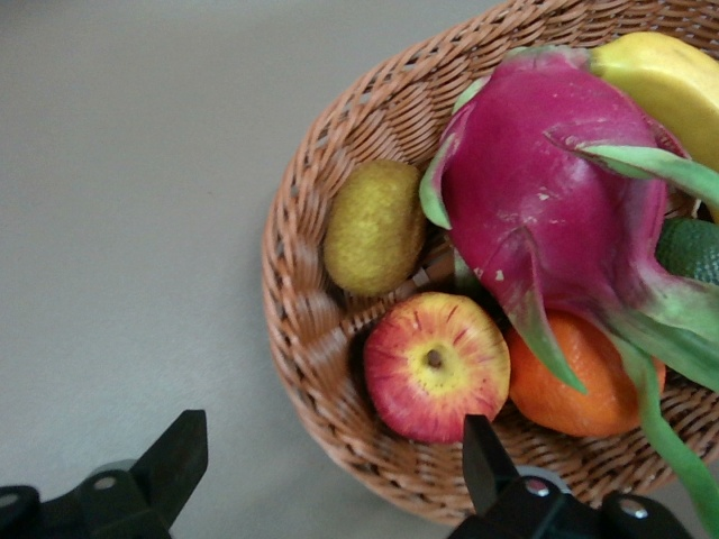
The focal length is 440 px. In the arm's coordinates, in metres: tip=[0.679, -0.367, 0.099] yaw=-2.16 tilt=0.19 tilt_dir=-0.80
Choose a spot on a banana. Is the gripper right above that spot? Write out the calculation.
Banana: at (665, 73)
Going straight down, the gripper lands at: (337, 417)
Gap right in the picture ≈ 0.170 m
Gap up in the picture ≈ 0.168 m
Picture right, in the arm's axes = (cos(yaw), sin(yaw)) = (cos(-2.16), sin(-2.16)) = (-0.556, -0.831)
Picture up, in the arm's axes = (-sin(yaw), cos(yaw)) = (0.831, -0.556)
Move = gap right * picture right + gap up * picture up = 0.170 * (-0.556, -0.831) + 0.168 * (0.831, -0.556) = (0.045, -0.235) m
Target = tip + move = (0.679, -0.367) + (0.045, -0.235) = (0.724, -0.602) m
Length of the move = sqrt(0.045^2 + (-0.235)^2) = 0.239 m
Lined up (within 0.02 m)? 0.239 >= 0.02, so no
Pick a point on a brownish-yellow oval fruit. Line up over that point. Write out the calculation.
Brownish-yellow oval fruit: at (378, 224)
Going straight down, the gripper lands at: (337, 417)
Gap right in the picture ≈ 0.020 m
Gap up in the picture ≈ 0.088 m
Picture right, in the arm's axes = (cos(yaw), sin(yaw)) = (cos(-2.16), sin(-2.16)) = (-0.556, -0.831)
Picture up, in the arm's axes = (-sin(yaw), cos(yaw)) = (0.831, -0.556)
Move = gap right * picture right + gap up * picture up = 0.020 * (-0.556, -0.831) + 0.088 * (0.831, -0.556) = (0.062, -0.066) m
Target = tip + move = (0.679, -0.367) + (0.062, -0.066) = (0.741, -0.433) m
Length of the move = sqrt(0.062^2 + (-0.066)^2) = 0.091 m
Lined up to begin with (within 0.02 m)? 0.091 >= 0.02, so no
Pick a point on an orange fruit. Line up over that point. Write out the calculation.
Orange fruit: at (604, 410)
Going straight down, the gripper lands at: (337, 417)
Gap right in the picture ≈ 0.119 m
Gap up in the picture ≈ 0.002 m
Picture right, in the arm's axes = (cos(yaw), sin(yaw)) = (cos(-2.16), sin(-2.16)) = (-0.556, -0.831)
Picture up, in the arm's axes = (-sin(yaw), cos(yaw)) = (0.831, -0.556)
Move = gap right * picture right + gap up * picture up = 0.119 * (-0.556, -0.831) + 0.002 * (0.831, -0.556) = (-0.065, -0.100) m
Target = tip + move = (0.679, -0.367) + (-0.065, -0.100) = (0.614, -0.467) m
Length of the move = sqrt((-0.065)^2 + (-0.100)^2) = 0.119 m
Lined up to begin with (within 0.02 m)? 0.119 >= 0.02, so no
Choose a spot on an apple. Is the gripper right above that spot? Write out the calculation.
Apple: at (435, 354)
Going straight down, the gripper lands at: (337, 417)
Gap right in the picture ≈ 0.045 m
Gap up in the picture ≈ 0.029 m
Picture right, in the arm's axes = (cos(yaw), sin(yaw)) = (cos(-2.16), sin(-2.16)) = (-0.556, -0.831)
Picture up, in the arm's axes = (-sin(yaw), cos(yaw)) = (0.831, -0.556)
Move = gap right * picture right + gap up * picture up = 0.045 * (-0.556, -0.831) + 0.029 * (0.831, -0.556) = (-0.001, -0.054) m
Target = tip + move = (0.679, -0.367) + (-0.001, -0.054) = (0.678, -0.421) m
Length of the move = sqrt((-0.001)^2 + (-0.054)^2) = 0.054 m
Lined up (within 0.02 m)? 0.054 >= 0.02, so no
